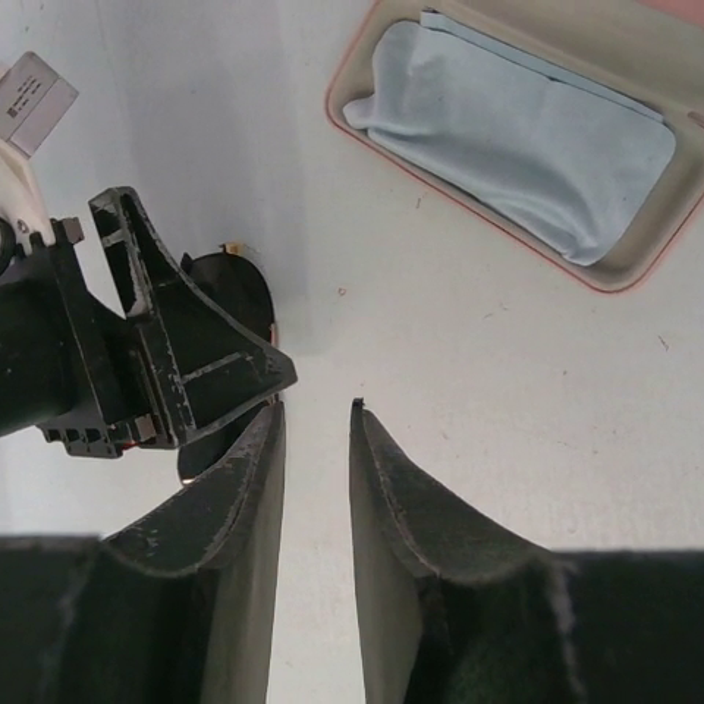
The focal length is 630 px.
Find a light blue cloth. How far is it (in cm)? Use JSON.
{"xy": [552, 153], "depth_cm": 25.4}
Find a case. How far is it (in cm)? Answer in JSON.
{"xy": [698, 57], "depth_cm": 19.1}
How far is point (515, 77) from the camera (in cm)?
25.9
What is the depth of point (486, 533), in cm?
7.8
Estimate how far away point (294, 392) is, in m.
0.333
